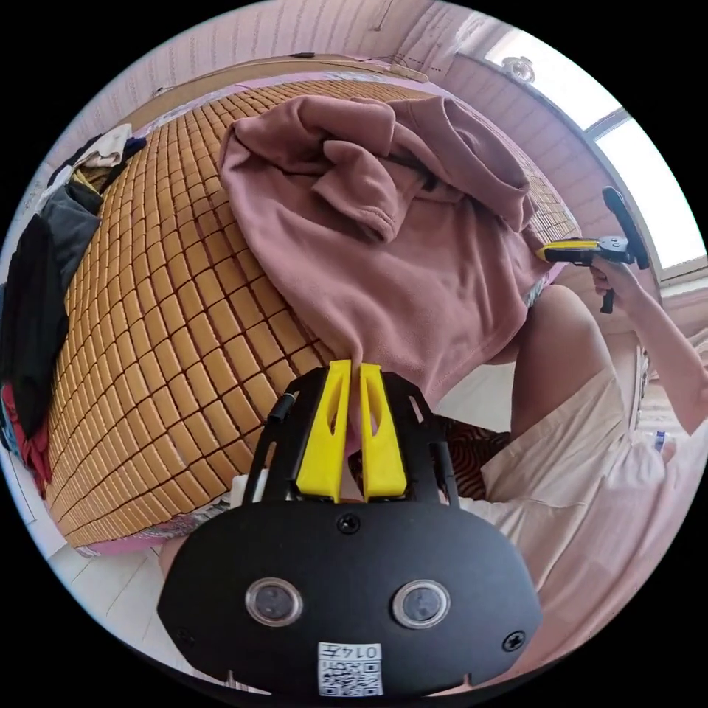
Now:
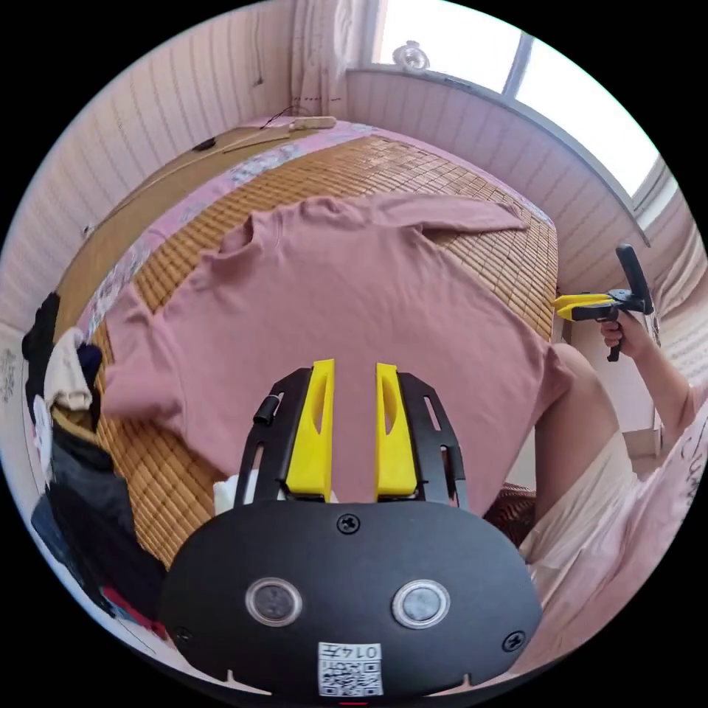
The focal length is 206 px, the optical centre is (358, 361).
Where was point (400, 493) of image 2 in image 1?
on the gripper
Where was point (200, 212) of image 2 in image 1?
[287, 83]
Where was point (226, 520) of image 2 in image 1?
on the gripper
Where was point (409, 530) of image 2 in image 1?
on the gripper
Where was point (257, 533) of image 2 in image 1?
on the gripper
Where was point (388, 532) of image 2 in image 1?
on the gripper
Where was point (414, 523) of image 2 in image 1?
on the gripper
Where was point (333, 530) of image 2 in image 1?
on the gripper
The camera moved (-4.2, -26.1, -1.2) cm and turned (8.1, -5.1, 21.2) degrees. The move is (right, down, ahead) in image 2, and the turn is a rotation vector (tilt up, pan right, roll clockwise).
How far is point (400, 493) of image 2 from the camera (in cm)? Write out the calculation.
In image 1: it moves with the camera, so can't triangulate
Depth by eye ≈ 6.0 cm
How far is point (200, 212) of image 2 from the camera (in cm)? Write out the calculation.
In image 1: (287, 83)
Lens distortion: too large to triangulate
Depth by eye ≈ 36.4 cm
